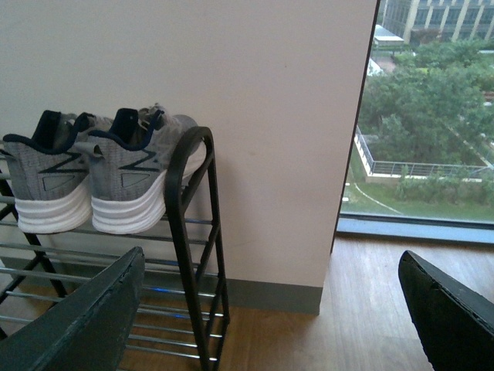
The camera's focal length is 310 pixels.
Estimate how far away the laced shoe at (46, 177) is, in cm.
37.4
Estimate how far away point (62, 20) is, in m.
0.496
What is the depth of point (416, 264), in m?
0.090
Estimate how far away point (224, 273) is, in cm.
71.2
